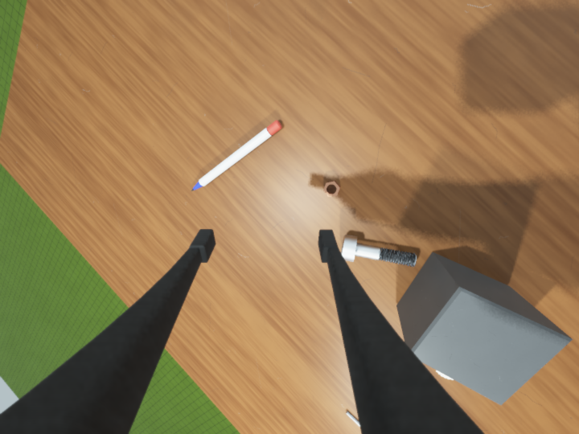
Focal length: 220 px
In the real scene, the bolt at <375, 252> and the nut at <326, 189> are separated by 2.7 inches, point to point.
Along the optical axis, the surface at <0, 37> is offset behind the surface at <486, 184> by 48.4 inches.
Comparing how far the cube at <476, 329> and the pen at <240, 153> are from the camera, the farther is the pen.
